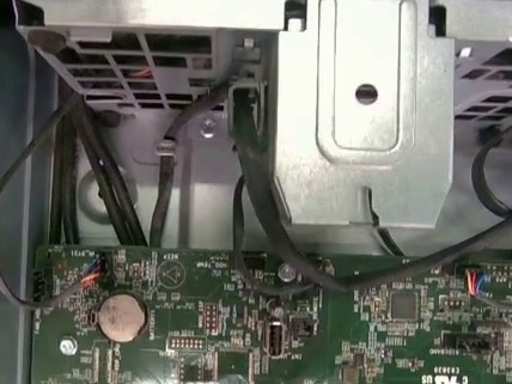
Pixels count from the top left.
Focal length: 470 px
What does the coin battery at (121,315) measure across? Looks like 20mm.
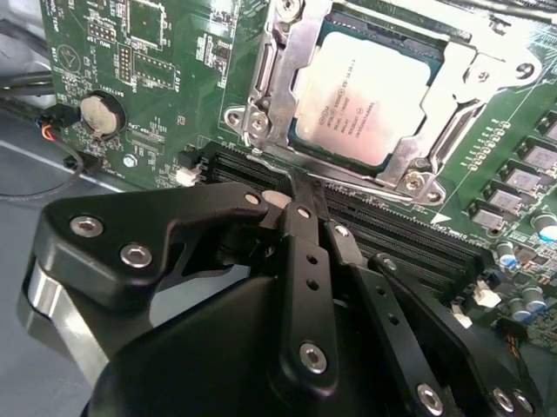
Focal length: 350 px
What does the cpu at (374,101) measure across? Looks like 45mm.
